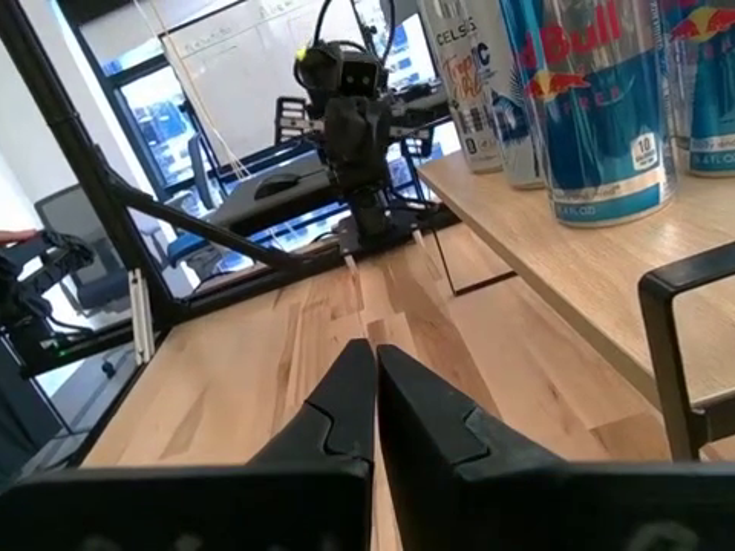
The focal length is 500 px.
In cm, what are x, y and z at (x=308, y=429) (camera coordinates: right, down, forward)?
(-0.8, 2.1, 6.7)

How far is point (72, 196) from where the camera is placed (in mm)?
3122

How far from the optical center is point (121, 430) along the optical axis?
0.527 meters

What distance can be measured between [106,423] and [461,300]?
426 millimetres

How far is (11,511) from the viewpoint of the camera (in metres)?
0.033

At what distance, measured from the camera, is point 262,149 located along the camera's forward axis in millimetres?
3540

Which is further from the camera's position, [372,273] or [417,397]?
[372,273]

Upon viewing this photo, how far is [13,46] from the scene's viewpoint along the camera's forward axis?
0.607 metres

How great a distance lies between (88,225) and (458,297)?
3258mm

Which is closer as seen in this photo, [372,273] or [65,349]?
[372,273]

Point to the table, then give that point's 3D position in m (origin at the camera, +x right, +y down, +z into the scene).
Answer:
(274, 360), at (-0.104, 0.096, 0.555)

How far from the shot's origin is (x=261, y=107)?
3.426 meters

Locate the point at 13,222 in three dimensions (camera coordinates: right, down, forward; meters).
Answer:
(-2.157, -0.322, 2.880)

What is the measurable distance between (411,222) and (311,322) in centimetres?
24.3

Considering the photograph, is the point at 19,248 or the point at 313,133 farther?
the point at 19,248

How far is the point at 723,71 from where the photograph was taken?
0.205m

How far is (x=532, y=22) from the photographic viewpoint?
0.641ft

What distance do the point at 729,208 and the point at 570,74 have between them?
0.080 metres
